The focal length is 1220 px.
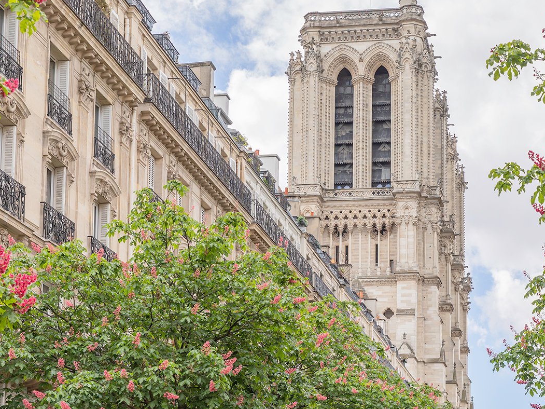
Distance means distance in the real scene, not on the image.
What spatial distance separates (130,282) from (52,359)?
206 cm

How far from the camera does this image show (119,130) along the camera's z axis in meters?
36.4

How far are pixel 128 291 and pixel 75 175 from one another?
975 centimetres

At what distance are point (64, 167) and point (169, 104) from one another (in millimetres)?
9521

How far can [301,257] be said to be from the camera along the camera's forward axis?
63.3 meters

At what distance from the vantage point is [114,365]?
2254cm

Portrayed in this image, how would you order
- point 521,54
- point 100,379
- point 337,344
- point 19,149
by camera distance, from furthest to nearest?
point 337,344, point 19,149, point 100,379, point 521,54

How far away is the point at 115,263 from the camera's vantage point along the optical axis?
23.3 metres

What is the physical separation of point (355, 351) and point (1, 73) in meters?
14.7

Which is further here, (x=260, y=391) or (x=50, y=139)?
(x=50, y=139)

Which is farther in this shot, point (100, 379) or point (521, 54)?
point (100, 379)

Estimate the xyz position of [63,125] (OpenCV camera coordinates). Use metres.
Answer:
(-5.35, -2.01, 31.53)

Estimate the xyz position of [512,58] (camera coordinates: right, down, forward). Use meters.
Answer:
(3.45, -2.10, 17.35)

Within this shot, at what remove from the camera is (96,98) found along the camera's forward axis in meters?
34.9

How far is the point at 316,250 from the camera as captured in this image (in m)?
74.3

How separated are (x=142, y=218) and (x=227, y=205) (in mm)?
22894

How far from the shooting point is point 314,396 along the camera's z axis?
29.5 m

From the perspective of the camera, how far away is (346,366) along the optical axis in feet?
115

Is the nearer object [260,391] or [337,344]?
[260,391]

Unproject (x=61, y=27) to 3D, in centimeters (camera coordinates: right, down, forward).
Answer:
(-540, -455, 3159)

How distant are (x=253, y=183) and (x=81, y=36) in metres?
23.6

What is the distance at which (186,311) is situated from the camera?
22668 millimetres

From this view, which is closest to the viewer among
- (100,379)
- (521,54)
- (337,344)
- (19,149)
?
(521,54)
